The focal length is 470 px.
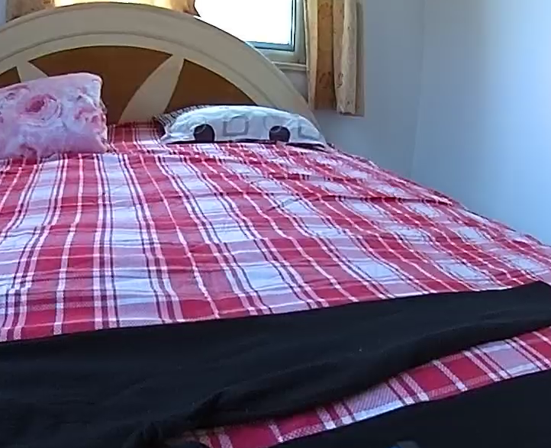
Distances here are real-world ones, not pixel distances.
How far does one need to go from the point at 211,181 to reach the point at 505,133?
4.923ft

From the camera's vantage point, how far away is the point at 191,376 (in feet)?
1.214

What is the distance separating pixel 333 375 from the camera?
0.362 meters

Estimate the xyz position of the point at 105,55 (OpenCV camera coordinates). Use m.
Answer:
(-0.635, -0.697, 1.696)

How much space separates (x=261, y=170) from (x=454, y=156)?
1364 millimetres

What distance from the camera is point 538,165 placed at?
5.767 feet

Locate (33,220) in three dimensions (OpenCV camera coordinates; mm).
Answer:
(-407, -18, 724)

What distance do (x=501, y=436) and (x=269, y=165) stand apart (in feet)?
3.494

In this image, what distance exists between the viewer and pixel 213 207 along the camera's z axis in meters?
0.855

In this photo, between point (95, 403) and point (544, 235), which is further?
point (544, 235)

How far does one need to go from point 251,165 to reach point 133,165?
12.35 inches

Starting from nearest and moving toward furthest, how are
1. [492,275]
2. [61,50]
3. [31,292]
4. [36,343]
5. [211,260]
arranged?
[36,343]
[31,292]
[211,260]
[492,275]
[61,50]

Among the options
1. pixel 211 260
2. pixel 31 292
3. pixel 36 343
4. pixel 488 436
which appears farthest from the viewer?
pixel 211 260

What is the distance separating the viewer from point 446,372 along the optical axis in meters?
0.381

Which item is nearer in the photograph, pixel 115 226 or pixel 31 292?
pixel 31 292

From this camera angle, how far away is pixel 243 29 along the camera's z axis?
200.5 centimetres

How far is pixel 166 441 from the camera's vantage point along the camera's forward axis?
0.963ft

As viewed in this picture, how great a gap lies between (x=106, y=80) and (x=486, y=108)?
65.33 inches

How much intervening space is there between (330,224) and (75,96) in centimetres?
92.5

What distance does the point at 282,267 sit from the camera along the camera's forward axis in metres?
0.623

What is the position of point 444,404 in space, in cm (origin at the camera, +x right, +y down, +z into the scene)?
(13.8, 13.3, 33.0)

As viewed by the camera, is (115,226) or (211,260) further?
(115,226)

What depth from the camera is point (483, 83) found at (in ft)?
6.534
